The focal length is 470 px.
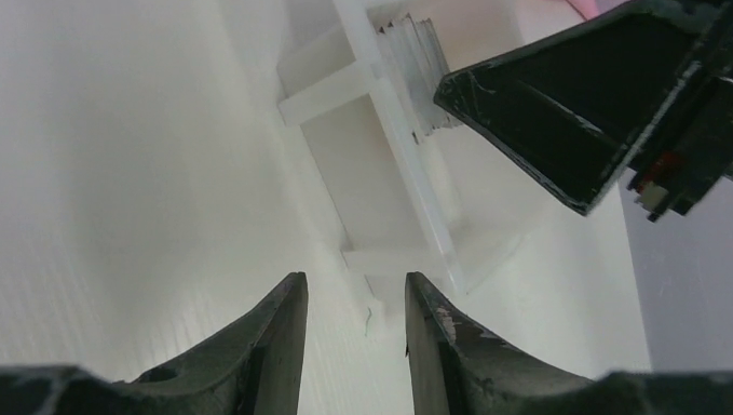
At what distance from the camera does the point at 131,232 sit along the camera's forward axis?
20.1 centimetres

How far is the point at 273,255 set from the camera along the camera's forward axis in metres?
0.24

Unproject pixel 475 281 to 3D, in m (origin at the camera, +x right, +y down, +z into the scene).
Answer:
(0.064, 0.044, 0.274)

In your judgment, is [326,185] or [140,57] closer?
[140,57]

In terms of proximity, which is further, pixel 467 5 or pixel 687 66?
pixel 467 5

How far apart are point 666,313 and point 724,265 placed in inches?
3.69

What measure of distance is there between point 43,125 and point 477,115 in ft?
0.57

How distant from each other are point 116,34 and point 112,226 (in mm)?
84

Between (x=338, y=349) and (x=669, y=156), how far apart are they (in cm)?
18.7

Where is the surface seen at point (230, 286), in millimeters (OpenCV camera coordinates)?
(-67, 39, 226)

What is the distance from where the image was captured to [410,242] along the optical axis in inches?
8.75

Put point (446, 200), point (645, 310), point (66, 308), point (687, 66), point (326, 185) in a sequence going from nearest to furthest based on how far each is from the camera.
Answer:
point (687, 66), point (66, 308), point (326, 185), point (446, 200), point (645, 310)

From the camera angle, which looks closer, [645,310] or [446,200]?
[446,200]

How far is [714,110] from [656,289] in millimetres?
509

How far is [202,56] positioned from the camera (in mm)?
228

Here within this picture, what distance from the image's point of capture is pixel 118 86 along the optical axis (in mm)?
203

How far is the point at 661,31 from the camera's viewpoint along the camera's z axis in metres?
0.14

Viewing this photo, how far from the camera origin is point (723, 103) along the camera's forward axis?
0.14 meters

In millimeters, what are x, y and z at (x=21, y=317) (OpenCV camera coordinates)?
(-132, 42, 174)

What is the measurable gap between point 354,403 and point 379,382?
0.83 inches

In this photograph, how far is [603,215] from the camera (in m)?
0.48

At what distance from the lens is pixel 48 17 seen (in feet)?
0.62

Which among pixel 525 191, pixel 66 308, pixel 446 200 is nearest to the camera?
pixel 66 308
